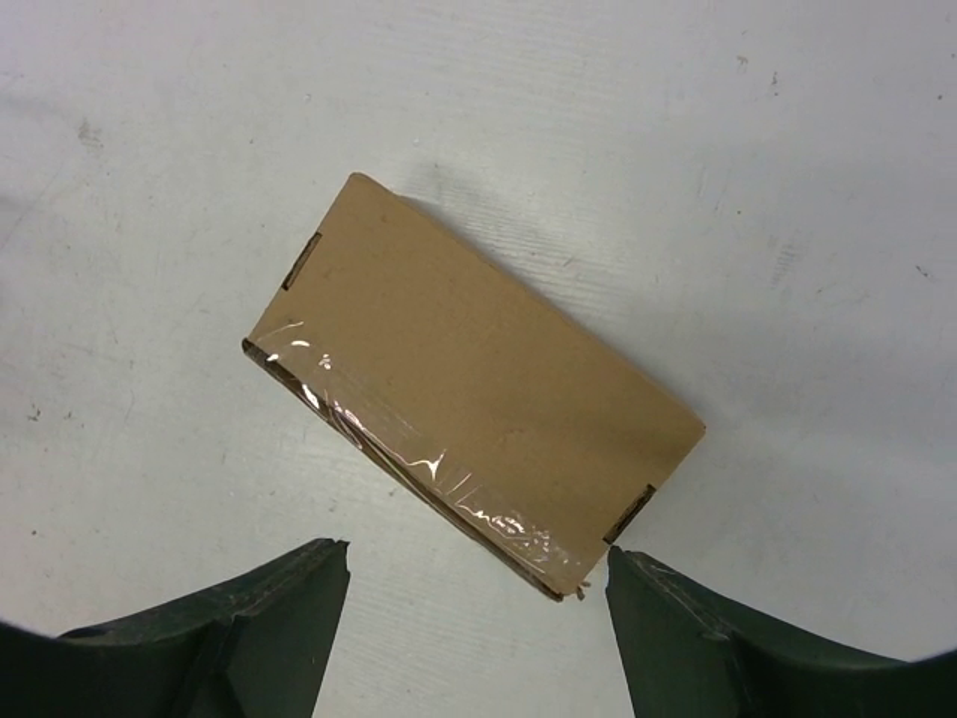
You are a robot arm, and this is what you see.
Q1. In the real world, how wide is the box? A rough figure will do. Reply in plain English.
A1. 10 centimeters, roughly.

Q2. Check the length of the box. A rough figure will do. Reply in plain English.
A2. About 18 centimeters.

